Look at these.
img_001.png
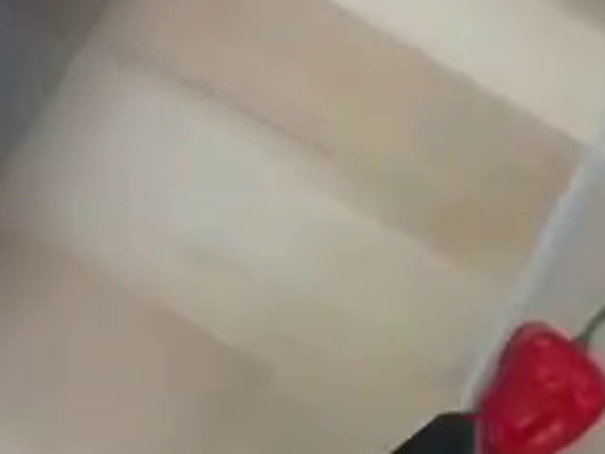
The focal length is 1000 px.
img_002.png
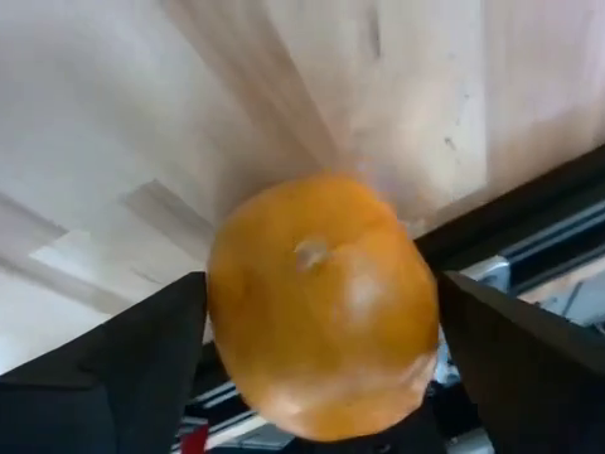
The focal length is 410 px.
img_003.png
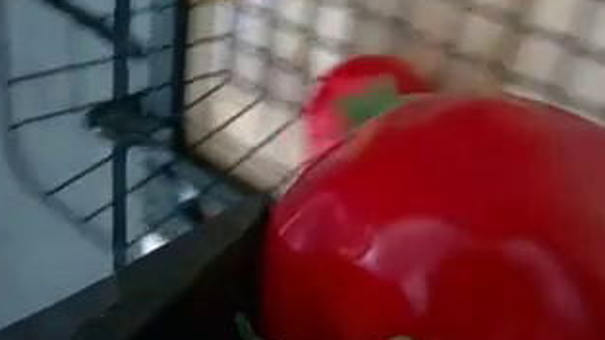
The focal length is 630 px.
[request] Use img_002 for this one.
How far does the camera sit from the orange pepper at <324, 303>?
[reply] 0.086 meters.
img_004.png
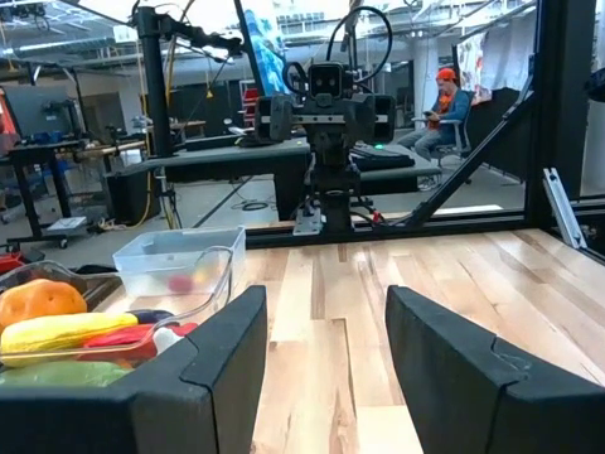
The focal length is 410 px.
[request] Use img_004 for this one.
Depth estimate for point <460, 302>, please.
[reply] Point <460, 302> sits about 0.514 meters away.
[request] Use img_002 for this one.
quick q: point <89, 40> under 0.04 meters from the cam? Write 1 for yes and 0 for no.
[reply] 0
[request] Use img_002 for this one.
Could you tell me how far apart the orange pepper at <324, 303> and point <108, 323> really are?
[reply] Around 0.042 meters.
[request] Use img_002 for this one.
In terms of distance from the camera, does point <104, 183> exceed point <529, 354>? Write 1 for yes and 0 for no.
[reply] 1
